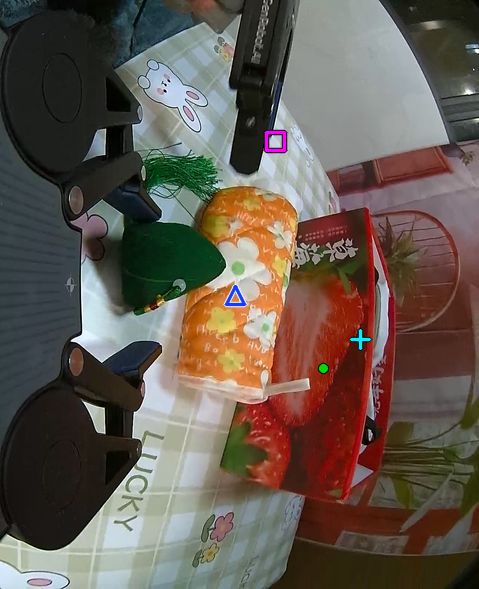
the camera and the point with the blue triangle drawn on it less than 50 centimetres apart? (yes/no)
yes
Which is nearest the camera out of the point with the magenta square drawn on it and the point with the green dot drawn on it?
The nearer one is the point with the green dot drawn on it.
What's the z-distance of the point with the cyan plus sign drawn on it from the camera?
Around 22.2 centimetres.
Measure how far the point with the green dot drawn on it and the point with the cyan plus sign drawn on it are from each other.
Roughly 4.3 centimetres.
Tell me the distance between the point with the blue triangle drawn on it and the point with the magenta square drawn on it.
That's roughly 33.8 centimetres.
